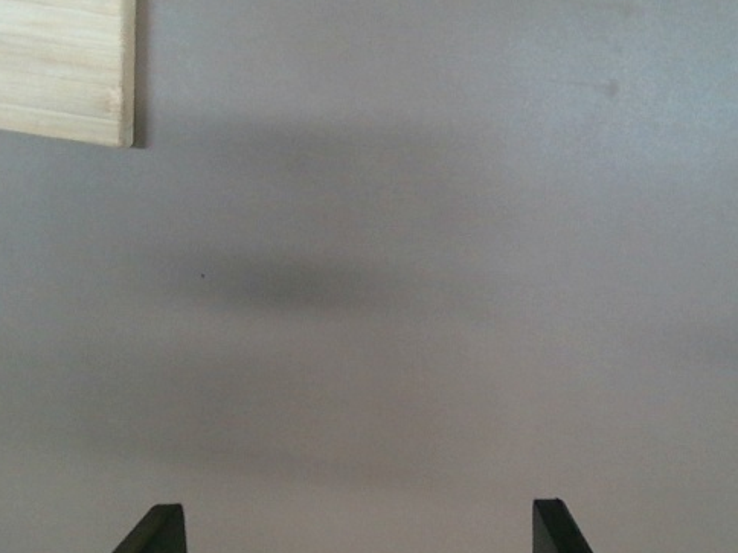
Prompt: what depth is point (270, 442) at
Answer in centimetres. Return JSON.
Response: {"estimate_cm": 48.6}

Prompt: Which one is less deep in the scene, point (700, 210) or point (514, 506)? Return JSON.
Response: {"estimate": "point (700, 210)"}

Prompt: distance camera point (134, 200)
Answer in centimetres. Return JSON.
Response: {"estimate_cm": 44.7}

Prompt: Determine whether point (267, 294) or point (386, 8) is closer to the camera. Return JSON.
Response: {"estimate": "point (386, 8)"}

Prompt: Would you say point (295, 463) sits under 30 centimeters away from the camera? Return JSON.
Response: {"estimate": false}

